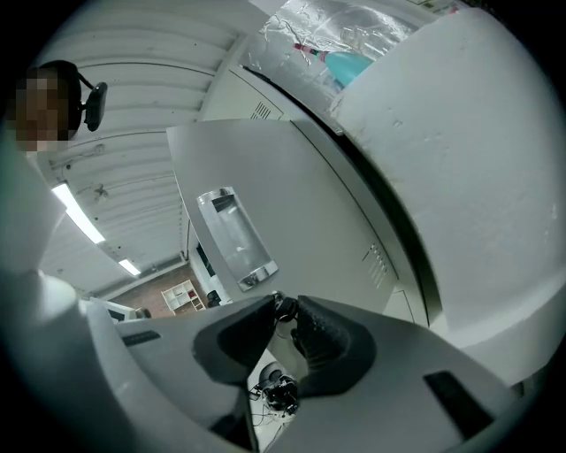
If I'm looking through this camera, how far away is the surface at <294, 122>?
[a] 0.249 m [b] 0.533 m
a
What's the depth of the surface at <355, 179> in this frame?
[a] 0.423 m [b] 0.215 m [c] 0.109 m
b
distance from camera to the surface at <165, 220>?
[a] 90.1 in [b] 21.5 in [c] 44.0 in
a
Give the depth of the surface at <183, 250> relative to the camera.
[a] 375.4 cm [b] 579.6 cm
a
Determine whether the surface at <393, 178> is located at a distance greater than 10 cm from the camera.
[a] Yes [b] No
a
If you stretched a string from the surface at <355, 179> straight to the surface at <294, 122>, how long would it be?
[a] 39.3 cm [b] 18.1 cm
b
